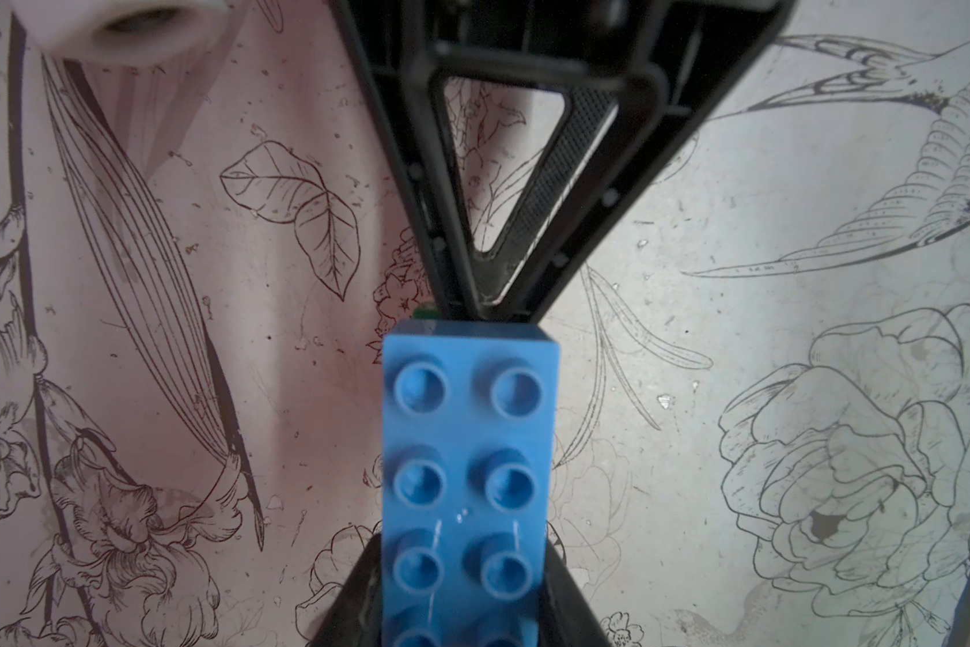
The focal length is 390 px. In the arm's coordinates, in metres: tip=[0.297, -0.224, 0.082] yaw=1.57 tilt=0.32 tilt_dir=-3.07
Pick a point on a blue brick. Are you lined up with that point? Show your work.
Blue brick: at (469, 497)
Spot straight below the gripper: (462, 558)
Error right in the picture ≈ 0.002 m
Error up in the picture ≈ 0.023 m
Picture right, in the arm's axes = (cos(yaw), sin(yaw)) = (cos(1.57), sin(1.57)) = (0.001, 1.000)
Picture up, in the arm's axes = (-sin(yaw), cos(yaw)) = (-1.000, 0.001)
Move = error right · picture right + error up · picture up = 0.002 · (0.001, 1.000) + 0.023 · (-1.000, 0.001) = (-0.023, 0.002) m
New position = tip + move = (0.297, -0.224) + (-0.023, 0.002) = (0.274, -0.222) m
Distance to move = √((-0.023)² + 0.002²) = 0.023 m
Lined up (within 0.02 m)? 0.023 ≥ 0.02, so no
